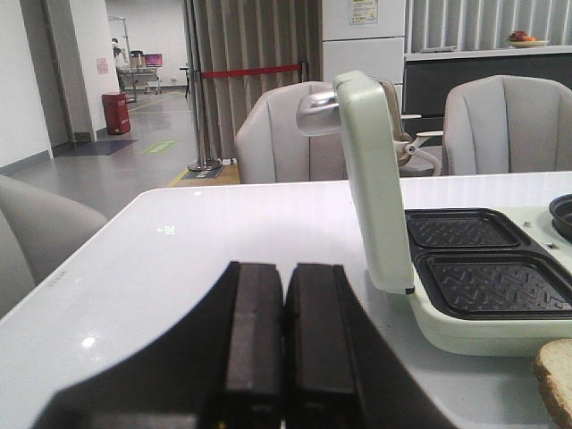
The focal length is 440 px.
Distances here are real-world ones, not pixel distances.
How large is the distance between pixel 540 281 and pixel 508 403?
0.124 metres

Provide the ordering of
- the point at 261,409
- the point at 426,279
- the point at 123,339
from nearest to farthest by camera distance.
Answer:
the point at 261,409, the point at 426,279, the point at 123,339

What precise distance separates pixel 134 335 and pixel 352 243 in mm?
325

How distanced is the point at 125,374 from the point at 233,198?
0.808m

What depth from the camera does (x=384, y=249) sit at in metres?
0.332

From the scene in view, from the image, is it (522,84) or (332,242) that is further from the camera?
(522,84)

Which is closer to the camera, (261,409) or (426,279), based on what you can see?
(261,409)

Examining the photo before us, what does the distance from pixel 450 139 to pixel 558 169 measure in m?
0.353

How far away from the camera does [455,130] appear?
4.237 feet

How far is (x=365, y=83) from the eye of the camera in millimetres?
343

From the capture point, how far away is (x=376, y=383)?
0.238 ft

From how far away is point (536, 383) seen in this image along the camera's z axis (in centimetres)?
36.7

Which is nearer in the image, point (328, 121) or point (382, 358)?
point (382, 358)

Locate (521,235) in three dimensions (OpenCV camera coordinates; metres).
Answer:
(0.265, 0.044, 0.502)

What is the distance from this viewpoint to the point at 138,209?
0.834 meters

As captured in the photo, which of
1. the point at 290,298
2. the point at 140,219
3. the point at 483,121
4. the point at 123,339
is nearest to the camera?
the point at 290,298

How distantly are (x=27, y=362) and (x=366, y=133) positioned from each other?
38.4 centimetres

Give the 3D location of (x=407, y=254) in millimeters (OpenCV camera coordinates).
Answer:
(91, 44, 332)

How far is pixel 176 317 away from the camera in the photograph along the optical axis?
48.7 centimetres

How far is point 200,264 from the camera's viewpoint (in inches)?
23.85

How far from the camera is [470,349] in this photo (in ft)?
1.179

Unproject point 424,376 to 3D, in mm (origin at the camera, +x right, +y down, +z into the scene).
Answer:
(118, 155, 382)

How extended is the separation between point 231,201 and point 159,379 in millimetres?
792
